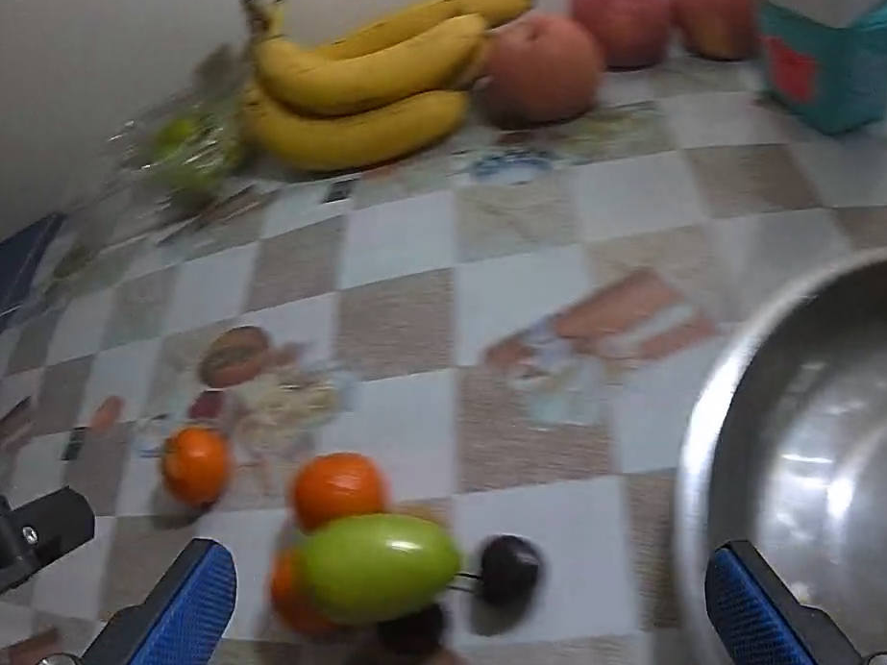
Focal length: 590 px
### Would it be wrong to deny that the large green fruit at <375, 567> is to the left of the orange at <193, 463>, from the camera's perspective?
no

### Which vertical rule-of-thirds line is the orange at <193, 463> farther from: right or left?
right

